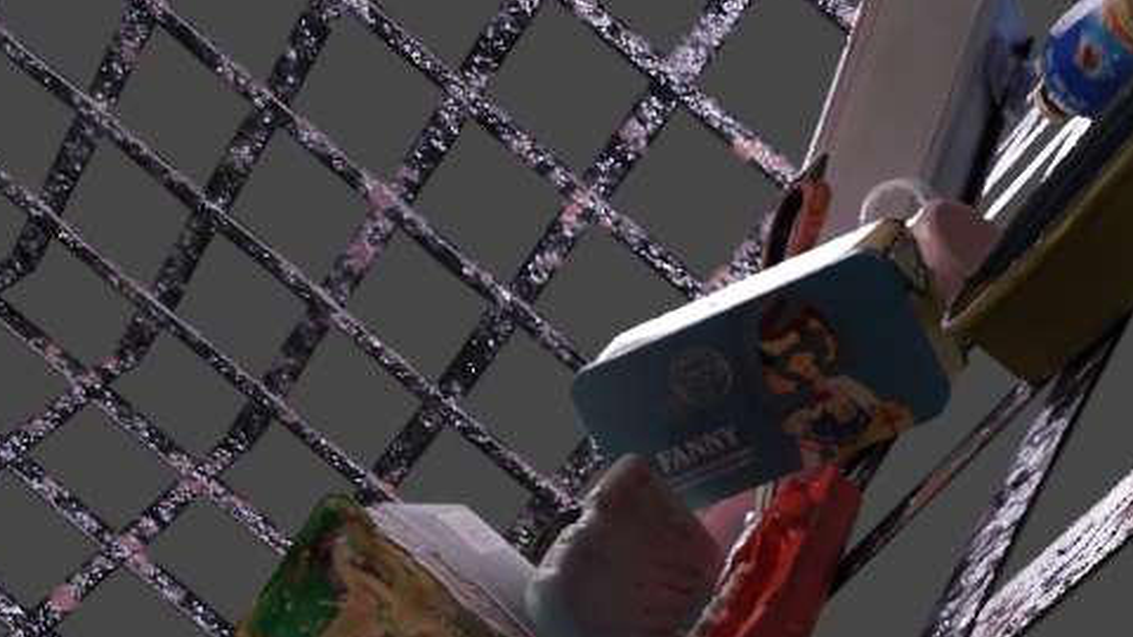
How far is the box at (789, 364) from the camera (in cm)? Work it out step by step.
Edges: (596, 452), (939, 299)
Real size ≈ 17.5 cm
Apparent size = √((939 - 596)² + (452 - 299)²) = 376 px
Focal length ≈ 2170 px
Depth = focal length · real size / apparent size = 2170 · 17.5 / 376 = 101.0 cm
